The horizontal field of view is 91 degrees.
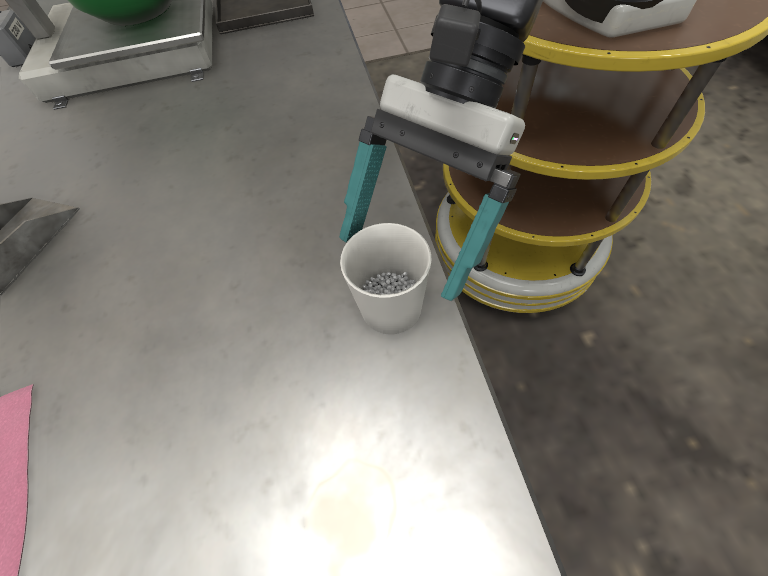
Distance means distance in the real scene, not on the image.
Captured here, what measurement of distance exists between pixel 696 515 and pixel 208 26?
165.8 centimetres

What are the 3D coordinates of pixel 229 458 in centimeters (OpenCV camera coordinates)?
(-14.6, 16.1, 36.0)

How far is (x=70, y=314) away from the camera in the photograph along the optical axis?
1.501 feet

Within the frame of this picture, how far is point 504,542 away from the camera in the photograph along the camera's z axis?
31.1cm

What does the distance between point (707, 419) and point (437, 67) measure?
1377mm

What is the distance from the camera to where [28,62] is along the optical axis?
674mm

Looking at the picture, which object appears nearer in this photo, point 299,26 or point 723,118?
point 299,26

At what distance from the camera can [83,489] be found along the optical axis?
0.35 meters

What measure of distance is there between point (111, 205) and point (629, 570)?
1.38m

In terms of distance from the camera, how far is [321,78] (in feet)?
2.23

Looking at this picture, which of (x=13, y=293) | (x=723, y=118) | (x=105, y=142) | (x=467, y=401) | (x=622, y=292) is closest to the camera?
(x=467, y=401)

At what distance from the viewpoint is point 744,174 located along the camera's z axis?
5.294 ft

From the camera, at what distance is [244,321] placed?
435mm

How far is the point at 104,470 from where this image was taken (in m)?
0.36

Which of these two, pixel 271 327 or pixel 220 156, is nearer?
pixel 271 327

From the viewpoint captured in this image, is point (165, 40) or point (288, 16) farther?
point (288, 16)

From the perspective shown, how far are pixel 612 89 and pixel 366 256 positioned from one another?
0.87 meters

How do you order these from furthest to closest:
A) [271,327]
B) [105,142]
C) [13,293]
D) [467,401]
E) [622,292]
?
[622,292], [105,142], [13,293], [271,327], [467,401]

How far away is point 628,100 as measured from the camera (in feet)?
2.88

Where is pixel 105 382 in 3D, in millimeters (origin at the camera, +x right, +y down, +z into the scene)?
(-299, 102, 409)

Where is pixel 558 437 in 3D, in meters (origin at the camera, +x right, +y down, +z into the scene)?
(0.522, 0.447, 1.138)

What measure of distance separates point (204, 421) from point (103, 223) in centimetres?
34.5

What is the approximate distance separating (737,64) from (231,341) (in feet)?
9.38
